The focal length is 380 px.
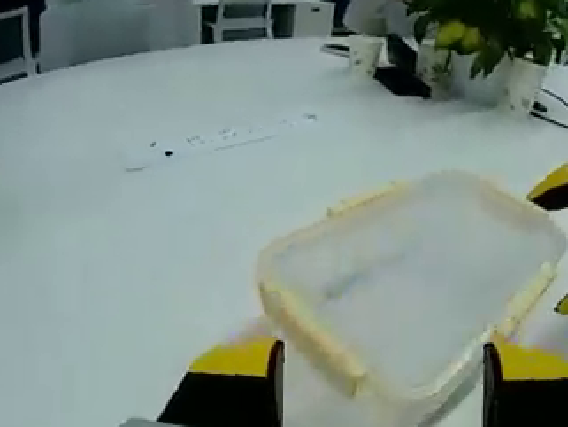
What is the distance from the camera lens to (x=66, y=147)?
1.391ft

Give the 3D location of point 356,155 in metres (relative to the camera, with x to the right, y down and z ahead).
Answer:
(0.083, -0.067, 0.423)

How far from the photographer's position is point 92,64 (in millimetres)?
782

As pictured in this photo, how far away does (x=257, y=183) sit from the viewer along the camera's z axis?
1.207 ft

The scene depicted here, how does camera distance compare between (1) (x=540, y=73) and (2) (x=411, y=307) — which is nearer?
(2) (x=411, y=307)

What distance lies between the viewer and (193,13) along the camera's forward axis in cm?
92.4

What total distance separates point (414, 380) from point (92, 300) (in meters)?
0.217

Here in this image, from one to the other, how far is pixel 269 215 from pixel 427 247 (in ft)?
0.445

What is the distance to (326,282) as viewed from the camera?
26.1cm

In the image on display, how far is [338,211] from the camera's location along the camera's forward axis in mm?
207

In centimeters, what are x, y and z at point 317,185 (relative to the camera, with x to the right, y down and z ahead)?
(3.3, -2.8, 36.7)

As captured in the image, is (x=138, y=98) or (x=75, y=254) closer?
(x=75, y=254)

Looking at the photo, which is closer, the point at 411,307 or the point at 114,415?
the point at 114,415

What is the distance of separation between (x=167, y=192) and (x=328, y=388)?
0.778 ft

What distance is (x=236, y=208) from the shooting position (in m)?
0.333

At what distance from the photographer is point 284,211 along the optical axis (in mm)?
331

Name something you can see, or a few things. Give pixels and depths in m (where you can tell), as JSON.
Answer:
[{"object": "potted plant", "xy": [498, 16], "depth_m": 0.494}, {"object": "white table", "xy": [55, 247]}, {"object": "clear plastic food container", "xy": [418, 273]}]

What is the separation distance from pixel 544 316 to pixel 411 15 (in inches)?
26.08
